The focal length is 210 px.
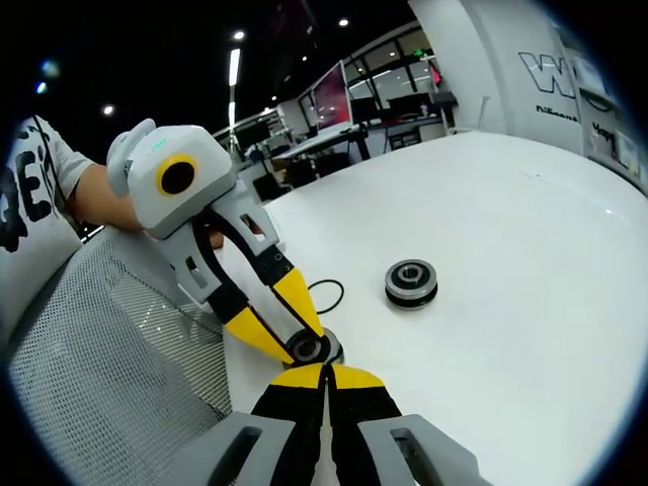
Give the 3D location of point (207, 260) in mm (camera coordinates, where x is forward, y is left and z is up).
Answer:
(129, 81, -3)

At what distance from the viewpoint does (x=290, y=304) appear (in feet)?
0.432

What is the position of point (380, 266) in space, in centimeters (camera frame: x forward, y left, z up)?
(20.4, -5.2, -1.0)

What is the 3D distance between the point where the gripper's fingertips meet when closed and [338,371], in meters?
0.032

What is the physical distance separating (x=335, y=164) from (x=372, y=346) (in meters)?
2.458

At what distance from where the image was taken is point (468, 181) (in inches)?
11.64

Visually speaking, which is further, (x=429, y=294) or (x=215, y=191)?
(x=429, y=294)

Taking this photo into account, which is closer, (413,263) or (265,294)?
(413,263)

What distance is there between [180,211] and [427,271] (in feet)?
0.582

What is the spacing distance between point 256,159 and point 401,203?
3.670 m

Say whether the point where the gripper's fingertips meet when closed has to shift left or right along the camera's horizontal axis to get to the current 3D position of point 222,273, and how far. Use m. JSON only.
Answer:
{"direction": "left", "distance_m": 0.076}

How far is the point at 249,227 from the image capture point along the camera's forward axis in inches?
5.71

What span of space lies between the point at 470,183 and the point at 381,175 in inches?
7.97

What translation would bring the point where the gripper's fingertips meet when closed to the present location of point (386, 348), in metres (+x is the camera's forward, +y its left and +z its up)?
(0.008, -0.037, -0.002)

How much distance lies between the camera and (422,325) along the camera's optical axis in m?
0.138

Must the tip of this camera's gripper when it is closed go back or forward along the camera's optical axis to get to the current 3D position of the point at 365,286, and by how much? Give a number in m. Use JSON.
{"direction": "forward", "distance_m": 0.065}

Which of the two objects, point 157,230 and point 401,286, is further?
point 401,286

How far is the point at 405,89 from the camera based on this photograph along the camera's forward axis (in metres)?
2.459

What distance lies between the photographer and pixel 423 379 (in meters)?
0.106

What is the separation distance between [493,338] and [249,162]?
3980 millimetres

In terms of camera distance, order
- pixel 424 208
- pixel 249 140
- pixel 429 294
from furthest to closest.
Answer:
1. pixel 249 140
2. pixel 424 208
3. pixel 429 294

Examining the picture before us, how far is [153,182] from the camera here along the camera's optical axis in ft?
0.272

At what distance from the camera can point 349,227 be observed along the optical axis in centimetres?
28.8

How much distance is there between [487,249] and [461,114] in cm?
228.5

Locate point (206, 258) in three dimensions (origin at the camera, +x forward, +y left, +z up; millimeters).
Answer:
(128, 81, -1)

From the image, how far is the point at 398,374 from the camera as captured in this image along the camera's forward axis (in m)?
0.116

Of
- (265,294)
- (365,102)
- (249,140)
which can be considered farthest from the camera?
(249,140)
